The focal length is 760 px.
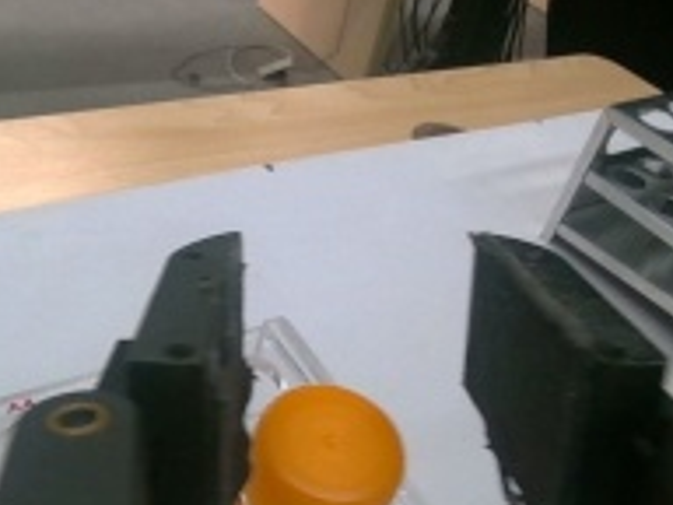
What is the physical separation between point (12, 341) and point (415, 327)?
15.4 cm

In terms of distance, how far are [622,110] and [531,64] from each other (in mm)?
289

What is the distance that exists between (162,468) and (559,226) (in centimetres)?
32.7

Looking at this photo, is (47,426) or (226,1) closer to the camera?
(47,426)

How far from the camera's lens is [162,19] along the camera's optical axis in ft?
7.04

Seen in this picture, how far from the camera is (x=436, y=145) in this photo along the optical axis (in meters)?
0.43

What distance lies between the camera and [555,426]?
0.08 meters

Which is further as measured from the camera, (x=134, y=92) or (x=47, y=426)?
(x=134, y=92)

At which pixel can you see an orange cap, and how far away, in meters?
(324, 461), 0.098 meters

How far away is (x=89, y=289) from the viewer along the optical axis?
282mm

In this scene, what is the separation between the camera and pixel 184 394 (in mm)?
71

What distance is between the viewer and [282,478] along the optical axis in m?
0.10

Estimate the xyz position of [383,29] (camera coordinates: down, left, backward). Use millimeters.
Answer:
(-531, -109, -1860)

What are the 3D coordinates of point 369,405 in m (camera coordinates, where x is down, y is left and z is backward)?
(0.022, -0.005, -0.107)

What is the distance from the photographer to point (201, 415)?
0.07 m

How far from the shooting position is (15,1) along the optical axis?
202.6 cm

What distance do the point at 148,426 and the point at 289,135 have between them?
386 mm

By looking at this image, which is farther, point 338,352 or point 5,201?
point 5,201
